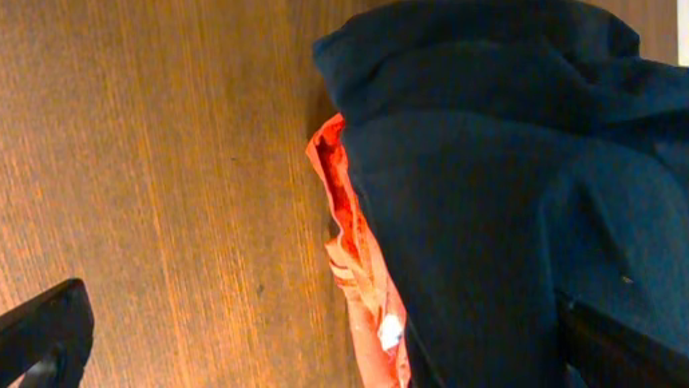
> hmm, the fabric at <375, 307>... left of my hand or right? Tell me briefly.
The fabric at <375, 307>? right.
> In image space from the wrist cam, does the gripper go up or down toward the fabric at <375, 307>? Answer in a sentence.
It has to go down to point at the fabric at <375, 307>.
> depth from camera for the fabric at <375, 307>
Roughly is fine. Tell me briefly.
Roughly 28 centimetres.
